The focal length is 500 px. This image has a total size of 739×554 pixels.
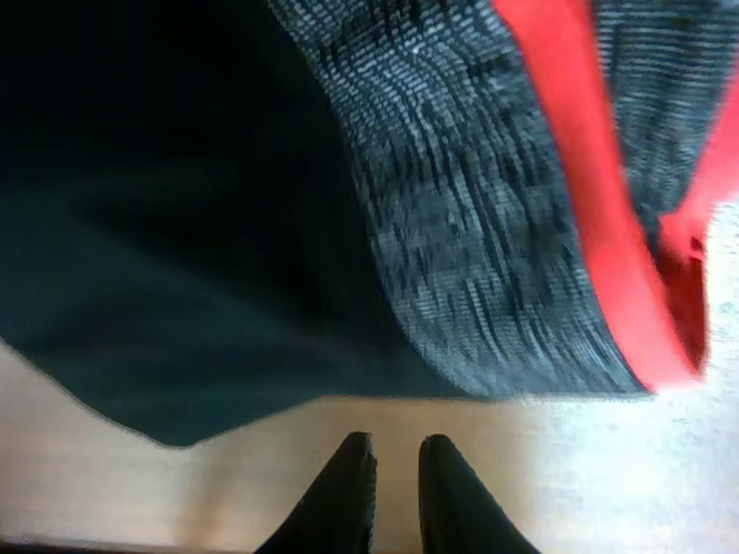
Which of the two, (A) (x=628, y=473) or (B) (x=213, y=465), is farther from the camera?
(B) (x=213, y=465)

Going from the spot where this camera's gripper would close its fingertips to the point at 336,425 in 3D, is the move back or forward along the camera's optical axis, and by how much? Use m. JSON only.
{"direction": "forward", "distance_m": 0.157}

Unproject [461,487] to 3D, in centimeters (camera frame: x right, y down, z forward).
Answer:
(1.3, 3.0, 7.0)

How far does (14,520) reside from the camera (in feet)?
1.244

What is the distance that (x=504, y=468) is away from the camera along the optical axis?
0.847 ft

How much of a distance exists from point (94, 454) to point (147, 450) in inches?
1.48

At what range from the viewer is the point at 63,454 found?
30.6 centimetres

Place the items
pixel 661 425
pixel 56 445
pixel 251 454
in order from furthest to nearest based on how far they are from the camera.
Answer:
pixel 56 445 → pixel 251 454 → pixel 661 425

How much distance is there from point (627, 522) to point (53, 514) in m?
0.384

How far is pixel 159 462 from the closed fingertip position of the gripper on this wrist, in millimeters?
251

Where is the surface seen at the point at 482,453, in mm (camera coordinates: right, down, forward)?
(58, 90, 251)

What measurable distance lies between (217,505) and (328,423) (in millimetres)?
129

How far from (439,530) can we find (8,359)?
0.853 feet

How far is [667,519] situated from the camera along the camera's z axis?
27.1 cm

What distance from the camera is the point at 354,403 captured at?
0.782ft

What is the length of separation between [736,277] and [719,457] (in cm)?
11.7

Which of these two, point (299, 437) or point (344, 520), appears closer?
point (344, 520)

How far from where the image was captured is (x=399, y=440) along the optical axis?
25.3cm

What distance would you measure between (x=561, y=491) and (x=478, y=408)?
86mm

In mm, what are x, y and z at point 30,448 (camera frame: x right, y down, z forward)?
(-202, 102, 307)

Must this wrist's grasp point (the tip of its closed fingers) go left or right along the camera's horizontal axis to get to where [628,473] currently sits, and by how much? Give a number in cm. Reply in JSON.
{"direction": "right", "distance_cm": 12.8}

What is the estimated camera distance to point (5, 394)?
0.271m

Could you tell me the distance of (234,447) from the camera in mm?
277

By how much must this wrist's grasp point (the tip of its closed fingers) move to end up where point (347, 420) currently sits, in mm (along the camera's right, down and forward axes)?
(-16, 37, 153)

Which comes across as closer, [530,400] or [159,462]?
[530,400]

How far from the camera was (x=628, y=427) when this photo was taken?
0.224 m

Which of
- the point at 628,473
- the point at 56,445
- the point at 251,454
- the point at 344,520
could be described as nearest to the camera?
the point at 344,520
